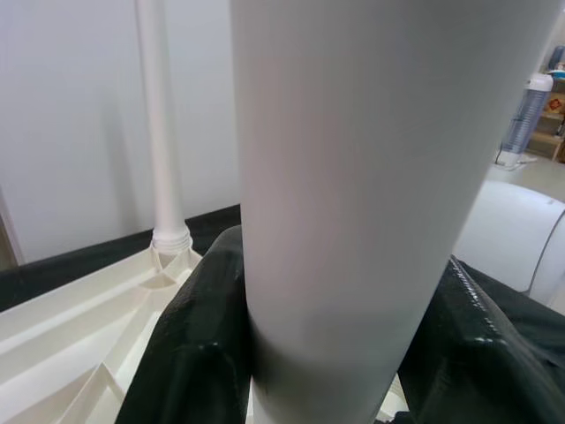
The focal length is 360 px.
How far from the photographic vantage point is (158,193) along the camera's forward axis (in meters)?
0.48

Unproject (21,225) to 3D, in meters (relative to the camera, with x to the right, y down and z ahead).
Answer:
(-0.379, 0.020, 0.512)

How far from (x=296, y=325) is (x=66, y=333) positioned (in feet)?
1.42

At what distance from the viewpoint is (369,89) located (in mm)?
46

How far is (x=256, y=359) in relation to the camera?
0.221ft

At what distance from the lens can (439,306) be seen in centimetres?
6.3

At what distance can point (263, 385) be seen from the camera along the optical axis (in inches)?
2.69

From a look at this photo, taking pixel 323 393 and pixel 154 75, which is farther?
pixel 154 75

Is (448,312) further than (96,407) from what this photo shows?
No

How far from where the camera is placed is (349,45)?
4.4 cm

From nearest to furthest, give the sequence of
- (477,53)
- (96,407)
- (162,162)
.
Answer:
(477,53) → (96,407) → (162,162)

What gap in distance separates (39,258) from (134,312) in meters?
0.22

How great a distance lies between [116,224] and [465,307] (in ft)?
2.02

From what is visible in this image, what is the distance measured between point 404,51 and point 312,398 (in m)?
0.06

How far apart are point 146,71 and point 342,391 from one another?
42.7cm

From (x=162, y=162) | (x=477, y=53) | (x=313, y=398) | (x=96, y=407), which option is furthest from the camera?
(x=162, y=162)

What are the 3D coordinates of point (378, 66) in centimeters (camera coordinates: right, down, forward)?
(1.1, -1.8, 4.4)

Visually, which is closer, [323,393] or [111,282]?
[323,393]

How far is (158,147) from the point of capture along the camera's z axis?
1.466 feet

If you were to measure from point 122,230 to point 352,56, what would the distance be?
0.63 meters

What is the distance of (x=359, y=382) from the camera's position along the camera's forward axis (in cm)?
6.2

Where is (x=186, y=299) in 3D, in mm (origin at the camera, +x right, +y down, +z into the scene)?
(-17, 15, 61)

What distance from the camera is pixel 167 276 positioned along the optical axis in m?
0.47
